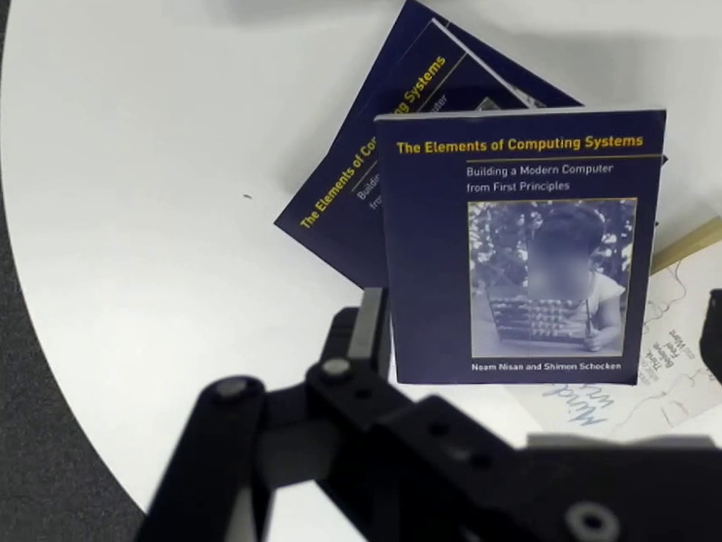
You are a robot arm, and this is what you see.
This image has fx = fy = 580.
(1) With respect to the navy book @ [523, 187], what is the relative position of the cream book @ [617, 412] along the camera's left/right, up/down and forward/back axes? Round it.
Solution: Right 0.10 m, down 0.20 m, forward 0.11 m
(2) Is the navy book @ [523, 187] narrow enough to fit in a gripper that opens to 0.1 m? Yes or no?
Solution: No
(3) which direction does the dark-blue book @ [441, 71] need to be dragged to reach the cream book @ [617, 412], right or left?
Solution: Right
(4) Using the dark-blue book @ [441, 71] as the anchor, which vertical direction in the image is the cream book @ [617, 412]? Answer up or down.
Solution: Down
